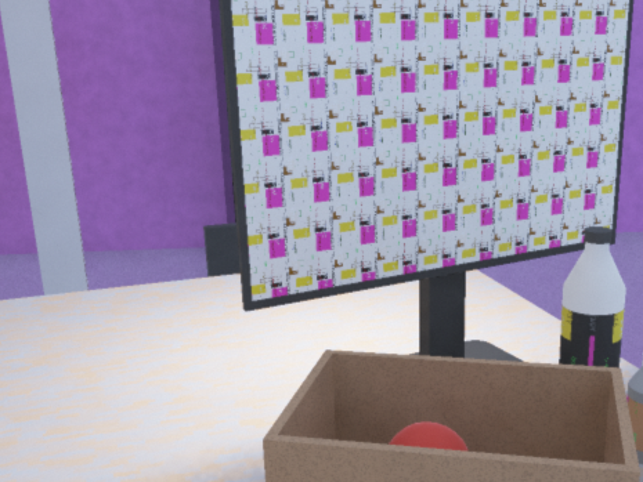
The spot at (419, 124) has a depth from the camera of 94.7 cm.
From the look of it, the spot at (483, 187) is 100.4 cm from the camera.
Comparing the spot at (253, 214) and the spot at (596, 105), the more distant object is the spot at (596, 105).
The camera's distance to the bottle located at (592, 305) comes out to 88.8 cm.
In this image, the depth of the spot at (404, 166) is roughly 95.0 cm.
The distance between the lens and the spot at (306, 151) is 89.5 cm.
